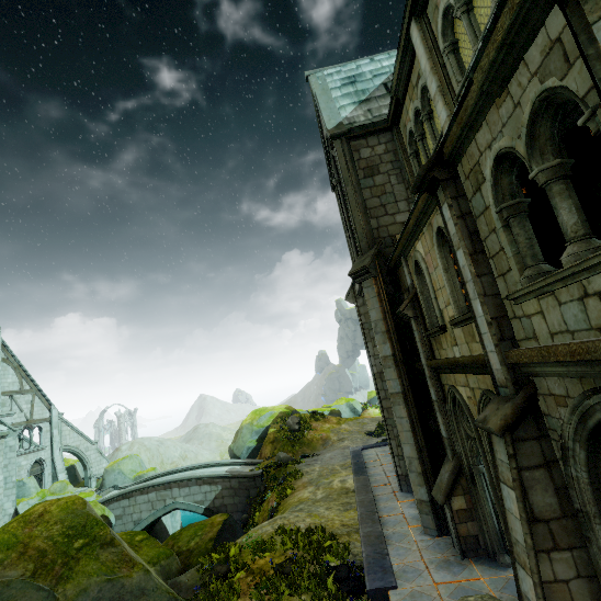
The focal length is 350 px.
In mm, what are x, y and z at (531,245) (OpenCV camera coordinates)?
(3128, -754, 4863)

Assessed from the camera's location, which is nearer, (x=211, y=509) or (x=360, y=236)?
(x=360, y=236)

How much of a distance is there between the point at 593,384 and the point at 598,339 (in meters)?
0.88

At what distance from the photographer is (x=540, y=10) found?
11.3 ft

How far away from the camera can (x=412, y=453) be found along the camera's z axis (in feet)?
36.6

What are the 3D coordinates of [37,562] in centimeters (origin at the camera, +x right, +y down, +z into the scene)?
(-673, 669, 884)

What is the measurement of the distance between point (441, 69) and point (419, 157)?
12.7ft

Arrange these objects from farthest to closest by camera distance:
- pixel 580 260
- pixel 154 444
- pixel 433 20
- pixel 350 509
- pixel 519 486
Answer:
pixel 154 444, pixel 350 509, pixel 433 20, pixel 519 486, pixel 580 260

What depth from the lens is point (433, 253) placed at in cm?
833

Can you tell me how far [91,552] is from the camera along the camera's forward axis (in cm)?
930

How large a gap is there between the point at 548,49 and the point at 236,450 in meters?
30.9

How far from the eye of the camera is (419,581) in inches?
335

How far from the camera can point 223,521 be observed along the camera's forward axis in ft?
45.7

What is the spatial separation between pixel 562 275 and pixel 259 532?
1297 centimetres

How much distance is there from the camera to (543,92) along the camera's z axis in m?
3.77

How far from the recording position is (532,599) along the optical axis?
16.2 ft

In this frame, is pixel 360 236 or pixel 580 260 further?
pixel 360 236

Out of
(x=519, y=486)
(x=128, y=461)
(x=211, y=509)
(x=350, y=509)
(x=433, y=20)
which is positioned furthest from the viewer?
(x=128, y=461)

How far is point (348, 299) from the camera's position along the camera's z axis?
1663 centimetres

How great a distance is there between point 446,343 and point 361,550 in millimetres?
7086

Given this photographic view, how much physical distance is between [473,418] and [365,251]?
267 inches

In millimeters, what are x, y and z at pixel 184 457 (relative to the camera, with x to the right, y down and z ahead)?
(-20477, 27742, 61547)

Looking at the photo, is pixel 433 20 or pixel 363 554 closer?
pixel 433 20
